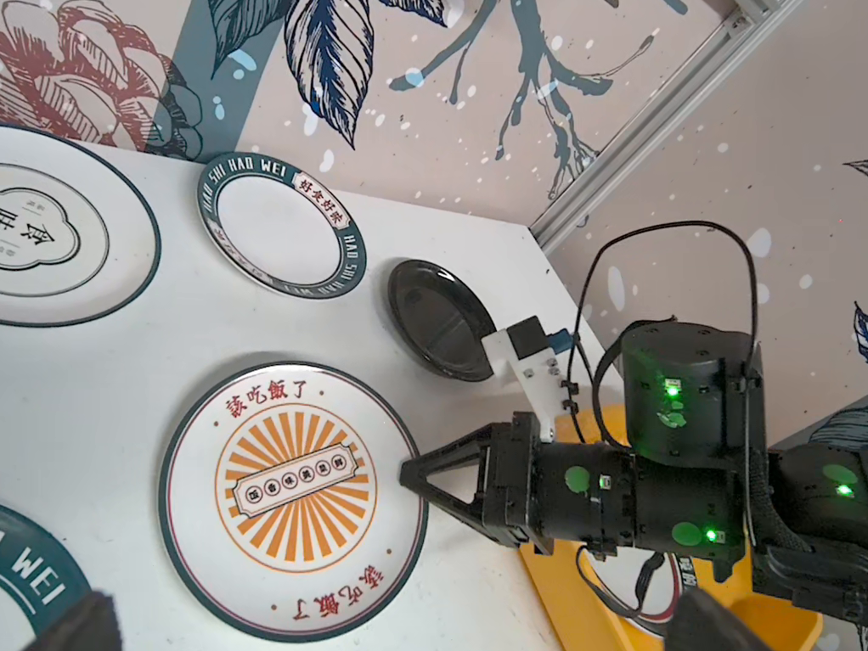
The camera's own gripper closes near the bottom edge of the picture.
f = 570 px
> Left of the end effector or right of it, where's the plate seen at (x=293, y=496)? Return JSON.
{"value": "left"}
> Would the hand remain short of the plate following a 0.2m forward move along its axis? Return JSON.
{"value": true}
